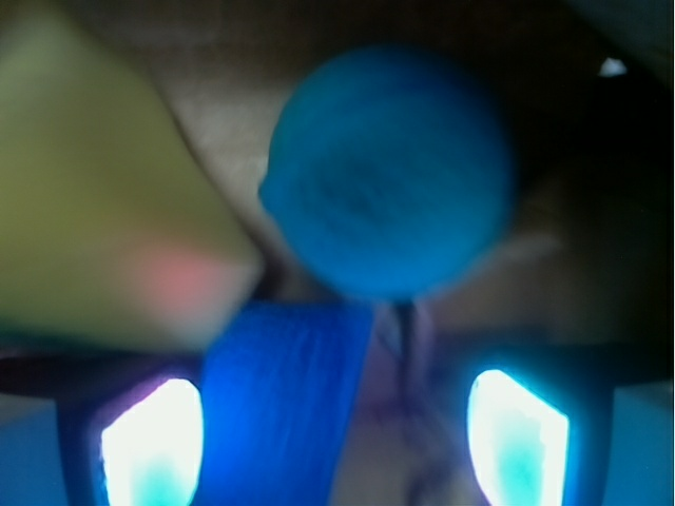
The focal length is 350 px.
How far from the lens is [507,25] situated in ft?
0.295

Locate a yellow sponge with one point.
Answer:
(95, 190)

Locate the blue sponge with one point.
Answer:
(285, 401)

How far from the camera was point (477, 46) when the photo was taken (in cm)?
8.9

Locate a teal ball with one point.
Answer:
(390, 183)

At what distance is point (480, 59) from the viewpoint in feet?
0.293
